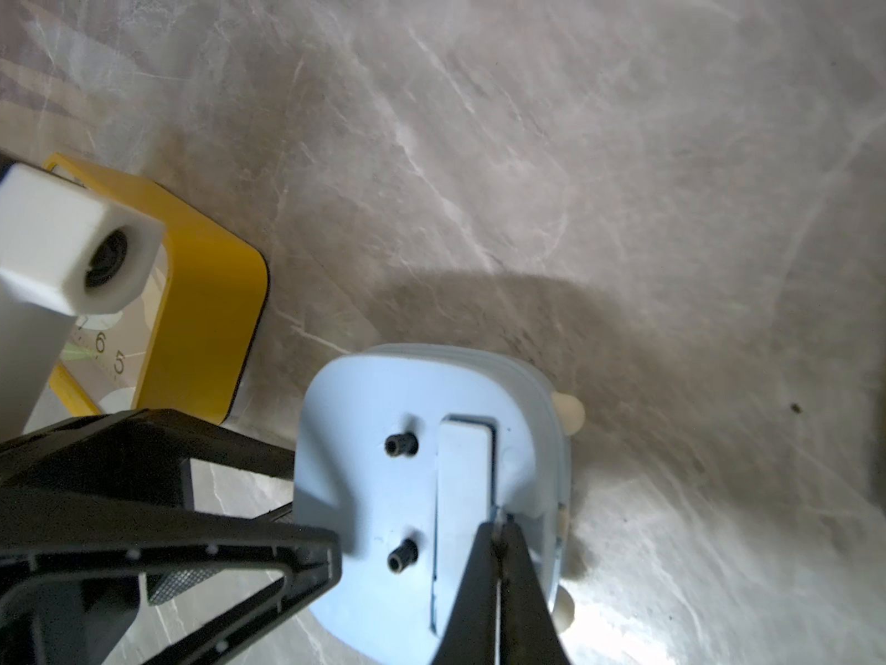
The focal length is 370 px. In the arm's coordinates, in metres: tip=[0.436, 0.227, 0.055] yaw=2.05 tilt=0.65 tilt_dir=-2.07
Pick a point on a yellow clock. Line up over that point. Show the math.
Yellow clock: pixel (195, 287)
Spot straight below the gripper: (544, 488)
Error right in the image ~ -0.148 m
Error up in the image ~ 0.073 m
Image right, in the arm's axes = (cos(yaw), sin(yaw)) = (cos(2.05), sin(2.05)) = (-0.461, 0.887)
Image up, in the arm's axes = (-sin(yaw), cos(yaw)) = (-0.887, -0.461)
Move = error right * image right + error up * image up = -0.148 * (-0.461, 0.887) + 0.073 * (-0.887, -0.461) = (0.003, -0.165) m
Target = tip + move = (0.436, 0.227) + (0.003, -0.165) = (0.439, 0.062) m
Length of the move = sqrt(0.003**2 + (-0.165)**2) = 0.165 m
Lined up already (within 0.02 m)? 0.165 >= 0.02, so no
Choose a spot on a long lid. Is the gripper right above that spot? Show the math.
Long lid: pixel (464, 490)
Spot straight below the gripper: (544, 488)
Error right in the image ~ -0.010 m
Error up in the image ~ 0.011 m
Image right, in the arm's axes = (cos(yaw), sin(yaw)) = (cos(2.05), sin(2.05)) = (-0.461, 0.887)
Image up, in the arm's axes = (-sin(yaw), cos(yaw)) = (-0.887, -0.461)
Move = error right * image right + error up * image up = -0.010 * (-0.461, 0.887) + 0.011 * (-0.887, -0.461) = (-0.005, -0.014) m
Target = tip + move = (0.436, 0.227) + (-0.005, -0.014) = (0.431, 0.213) m
Length of the move = sqrt((-0.005)**2 + (-0.014)**2) = 0.015 m
Lined up (within 0.02 m)? 0.015 < 0.02, so yes
